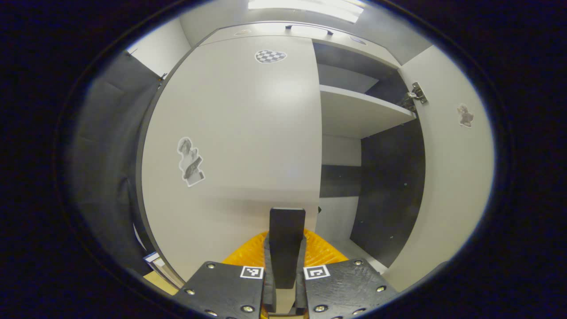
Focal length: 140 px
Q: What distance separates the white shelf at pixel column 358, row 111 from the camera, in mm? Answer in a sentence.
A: The depth of the white shelf at pixel column 358, row 111 is 259 mm.
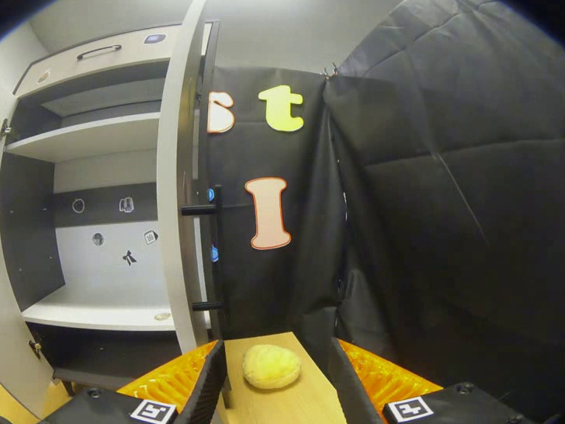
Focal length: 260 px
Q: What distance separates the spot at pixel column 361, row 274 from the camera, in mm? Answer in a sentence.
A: The depth of the spot at pixel column 361, row 274 is 951 mm.
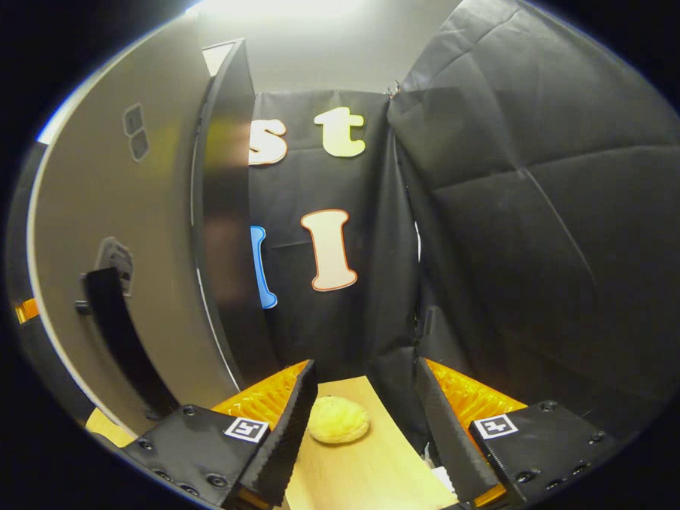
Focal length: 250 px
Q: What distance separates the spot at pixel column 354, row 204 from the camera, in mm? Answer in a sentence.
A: The depth of the spot at pixel column 354, row 204 is 863 mm.
